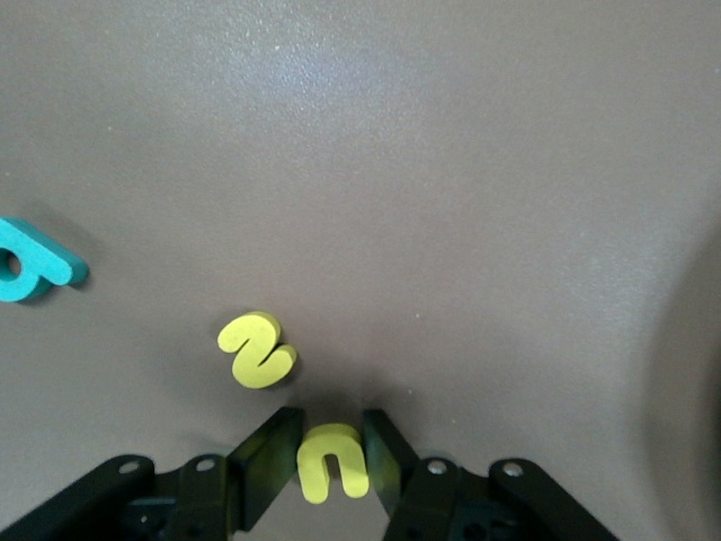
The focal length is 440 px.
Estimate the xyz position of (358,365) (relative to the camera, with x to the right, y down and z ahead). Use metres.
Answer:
(-0.002, 0.032, 0.151)

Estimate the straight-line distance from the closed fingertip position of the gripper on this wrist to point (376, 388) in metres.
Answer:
0.028

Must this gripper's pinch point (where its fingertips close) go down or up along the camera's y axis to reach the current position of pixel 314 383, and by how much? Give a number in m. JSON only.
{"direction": "up", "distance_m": 0.021}

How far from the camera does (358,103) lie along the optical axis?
0.142 metres

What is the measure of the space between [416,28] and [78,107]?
11.4cm

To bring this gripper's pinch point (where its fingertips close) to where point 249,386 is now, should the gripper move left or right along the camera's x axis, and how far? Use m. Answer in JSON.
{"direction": "left", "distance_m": 0.027}

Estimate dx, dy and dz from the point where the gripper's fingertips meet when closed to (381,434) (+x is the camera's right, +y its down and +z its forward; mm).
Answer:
(16, -10, -30)

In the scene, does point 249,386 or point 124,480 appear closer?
point 124,480

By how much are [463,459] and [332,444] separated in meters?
0.048

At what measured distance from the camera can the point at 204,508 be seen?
92mm

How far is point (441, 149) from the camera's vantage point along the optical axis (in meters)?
0.144

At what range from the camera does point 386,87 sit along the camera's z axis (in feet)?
0.466

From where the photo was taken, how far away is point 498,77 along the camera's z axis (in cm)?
14.1

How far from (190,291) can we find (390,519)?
0.098 metres

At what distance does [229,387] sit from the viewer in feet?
0.499

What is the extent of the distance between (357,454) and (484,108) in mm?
121

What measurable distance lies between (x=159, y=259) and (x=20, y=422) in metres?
0.078

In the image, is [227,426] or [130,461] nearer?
[130,461]

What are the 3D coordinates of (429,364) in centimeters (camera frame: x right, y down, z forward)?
(2.3, 3.2, 15.1)

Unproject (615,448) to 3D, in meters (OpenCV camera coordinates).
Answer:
(0.089, 0.062, 0.152)

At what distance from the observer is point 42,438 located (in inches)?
6.07

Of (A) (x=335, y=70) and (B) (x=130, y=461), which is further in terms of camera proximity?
(A) (x=335, y=70)

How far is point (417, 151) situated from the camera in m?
0.144

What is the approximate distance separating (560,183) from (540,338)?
53 millimetres

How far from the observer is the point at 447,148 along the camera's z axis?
14.4cm
